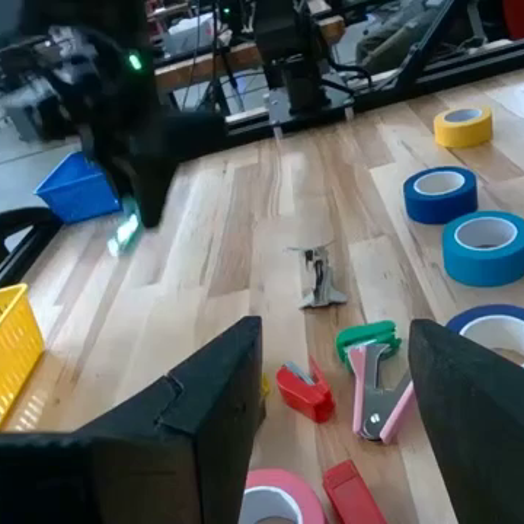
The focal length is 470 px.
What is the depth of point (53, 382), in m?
0.364
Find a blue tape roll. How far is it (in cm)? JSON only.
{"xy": [504, 326], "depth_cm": 26.6}
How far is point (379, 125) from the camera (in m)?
0.638
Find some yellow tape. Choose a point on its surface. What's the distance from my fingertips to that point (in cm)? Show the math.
Where the fingertips would meet: at (339, 348), depth ≈ 11.0 cm
Yellow tape: at (465, 122), depth ≈ 50.6 cm
Ahead = object depth − fingertip depth = 50.6 − 11.0 = 39.6 cm
Right of the fingertips ≈ 17.2 cm
Down from the fingertips ≈ -17.3 cm
Straight-line distance = √(ahead² + right² + down²) = √(39.6² + 17.2² + (-17.3)²) = 46.5 cm
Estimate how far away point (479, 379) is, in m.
0.075
